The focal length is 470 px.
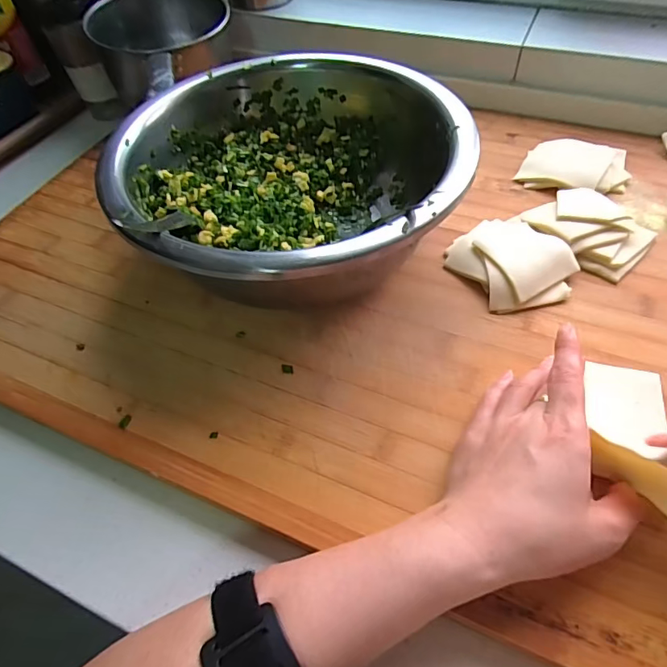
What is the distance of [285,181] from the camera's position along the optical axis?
0.41 m

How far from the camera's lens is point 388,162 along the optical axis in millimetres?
442

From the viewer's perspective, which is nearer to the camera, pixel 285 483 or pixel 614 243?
pixel 285 483

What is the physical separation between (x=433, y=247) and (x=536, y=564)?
251 mm

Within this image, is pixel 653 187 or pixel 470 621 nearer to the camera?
pixel 470 621

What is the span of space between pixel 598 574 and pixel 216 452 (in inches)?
8.83

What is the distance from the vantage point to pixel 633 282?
1.178 ft

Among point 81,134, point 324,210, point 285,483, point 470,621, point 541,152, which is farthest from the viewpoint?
point 81,134

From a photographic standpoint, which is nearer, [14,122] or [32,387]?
[32,387]

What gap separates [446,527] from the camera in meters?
0.22

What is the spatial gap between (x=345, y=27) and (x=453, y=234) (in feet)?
1.18

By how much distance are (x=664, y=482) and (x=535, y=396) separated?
8.2cm

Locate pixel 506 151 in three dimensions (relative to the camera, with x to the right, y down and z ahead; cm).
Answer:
(17.6, -18.5, 47.9)

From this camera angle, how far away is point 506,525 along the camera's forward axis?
0.714ft

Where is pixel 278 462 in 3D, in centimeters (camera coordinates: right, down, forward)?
(-3.4, 8.0, 29.2)

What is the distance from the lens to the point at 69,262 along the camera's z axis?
1.354 ft

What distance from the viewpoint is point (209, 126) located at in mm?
423

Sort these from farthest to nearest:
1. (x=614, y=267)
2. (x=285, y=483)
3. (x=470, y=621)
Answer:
(x=614, y=267)
(x=285, y=483)
(x=470, y=621)

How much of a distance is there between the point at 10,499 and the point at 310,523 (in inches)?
8.00

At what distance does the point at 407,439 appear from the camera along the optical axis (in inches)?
11.56

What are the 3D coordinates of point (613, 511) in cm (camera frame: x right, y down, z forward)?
(13.4, 8.5, 22.6)

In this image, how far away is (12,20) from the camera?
58.4cm

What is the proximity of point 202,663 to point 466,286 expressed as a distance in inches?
11.42
